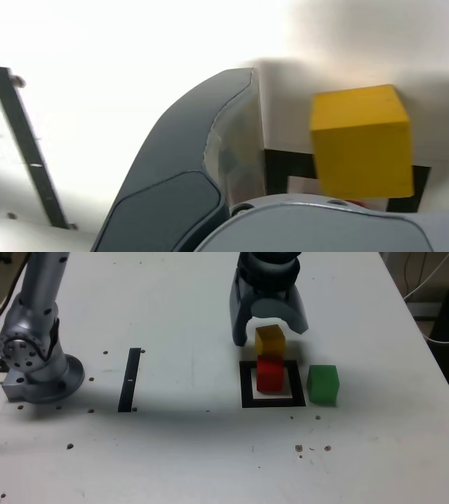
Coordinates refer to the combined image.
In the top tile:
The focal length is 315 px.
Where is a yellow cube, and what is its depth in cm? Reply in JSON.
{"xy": [361, 142], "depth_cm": 13.5}
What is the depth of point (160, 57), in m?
0.181
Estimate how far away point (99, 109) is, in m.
0.207
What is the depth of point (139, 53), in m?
0.182
